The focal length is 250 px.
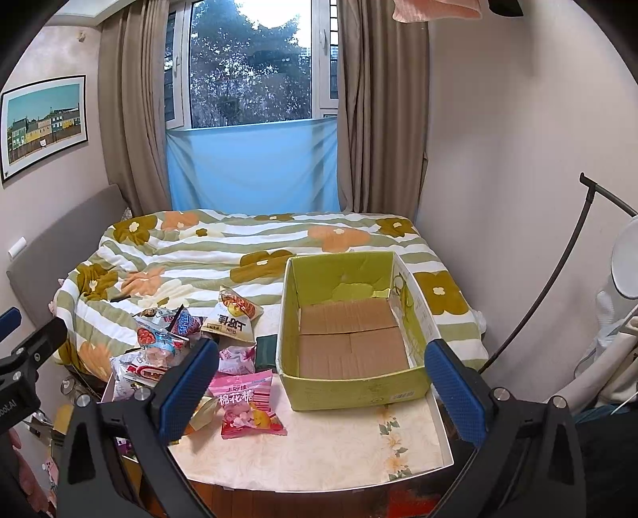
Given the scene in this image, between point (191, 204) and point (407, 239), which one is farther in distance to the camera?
point (191, 204)

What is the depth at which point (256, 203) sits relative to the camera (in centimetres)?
168.0

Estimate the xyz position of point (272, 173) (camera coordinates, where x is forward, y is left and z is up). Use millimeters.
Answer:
(1579, 326, 688)

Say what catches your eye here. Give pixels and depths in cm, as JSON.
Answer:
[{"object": "green cardboard box", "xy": [359, 389], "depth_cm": 31.9}]

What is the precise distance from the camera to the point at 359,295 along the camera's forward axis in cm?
60.4

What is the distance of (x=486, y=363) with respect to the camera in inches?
24.57

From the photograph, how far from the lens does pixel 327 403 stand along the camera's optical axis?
13.82 inches

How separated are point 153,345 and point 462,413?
476 mm

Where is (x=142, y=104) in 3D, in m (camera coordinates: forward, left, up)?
(0.943, 1.115, 1.057)

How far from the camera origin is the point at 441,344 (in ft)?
0.340

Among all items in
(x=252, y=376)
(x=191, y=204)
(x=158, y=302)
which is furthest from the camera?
(x=191, y=204)

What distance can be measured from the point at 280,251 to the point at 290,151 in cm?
82.1

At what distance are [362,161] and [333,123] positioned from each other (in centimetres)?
34.5

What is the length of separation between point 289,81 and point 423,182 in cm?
111.1

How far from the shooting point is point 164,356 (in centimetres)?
36.5

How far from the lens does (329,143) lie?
148.2cm

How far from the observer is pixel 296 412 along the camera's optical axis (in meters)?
0.379

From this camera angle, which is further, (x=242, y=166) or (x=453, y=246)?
(x=242, y=166)
